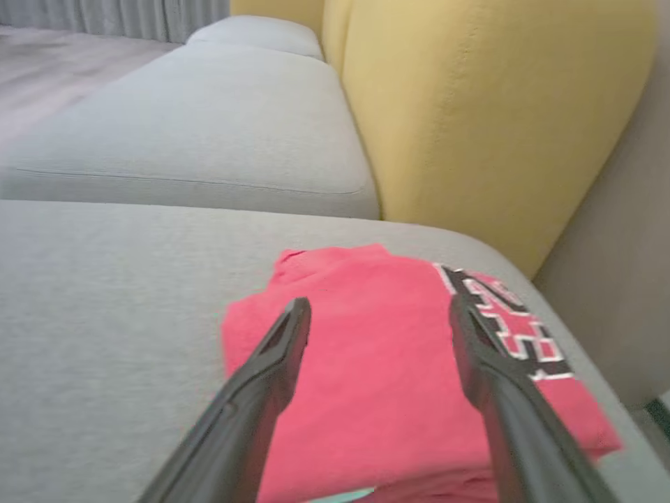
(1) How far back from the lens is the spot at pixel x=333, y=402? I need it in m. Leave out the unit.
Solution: 0.15
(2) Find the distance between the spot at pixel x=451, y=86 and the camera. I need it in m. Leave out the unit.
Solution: 0.42
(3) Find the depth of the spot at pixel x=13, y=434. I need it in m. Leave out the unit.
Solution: 0.17
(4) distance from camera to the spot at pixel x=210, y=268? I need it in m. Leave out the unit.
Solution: 0.29
